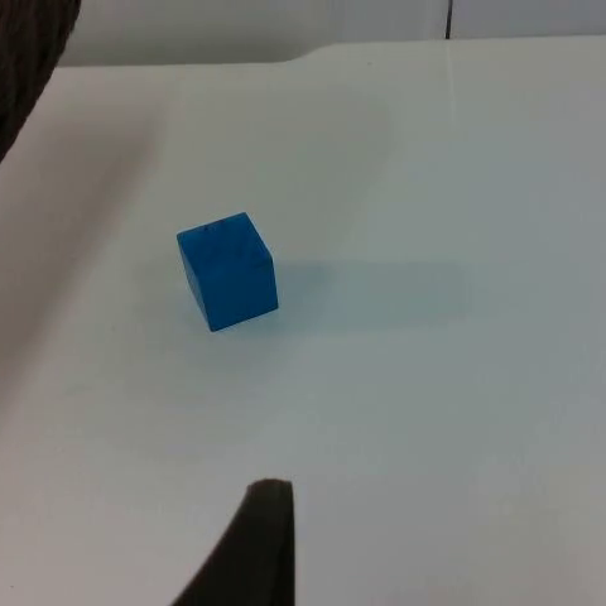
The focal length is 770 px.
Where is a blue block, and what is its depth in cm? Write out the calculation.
Position in the image: (226, 258)
Opposite edges: (214, 222), (246, 318)
Apparent size = sqrt((246 - 214)**2 + (318 - 222)**2) = 101 px
Actual size ~ 6.6 cm
Depth = focal length * actual size / apparent size = 770 * 6.6 / 101 = 50.3 cm
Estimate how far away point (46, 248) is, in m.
0.571
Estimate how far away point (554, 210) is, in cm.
56.8
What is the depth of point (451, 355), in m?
0.485
